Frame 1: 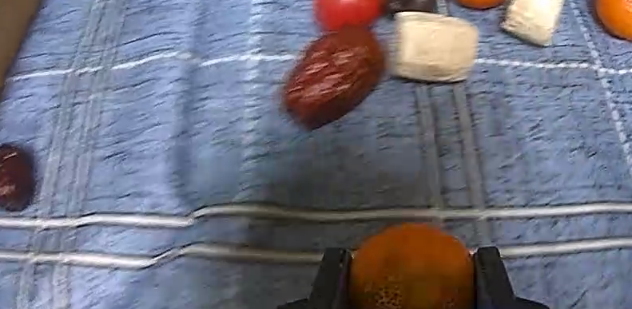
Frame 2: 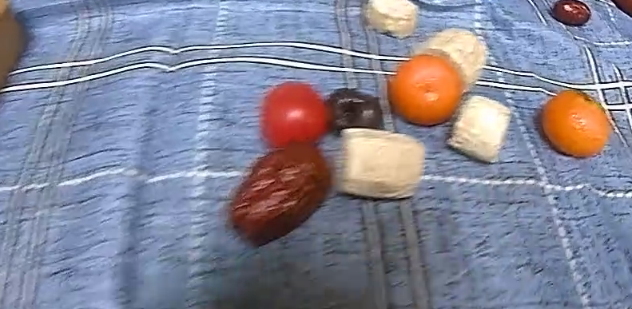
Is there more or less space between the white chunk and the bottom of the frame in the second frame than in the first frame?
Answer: Less
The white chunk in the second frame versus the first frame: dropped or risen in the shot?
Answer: Dropped
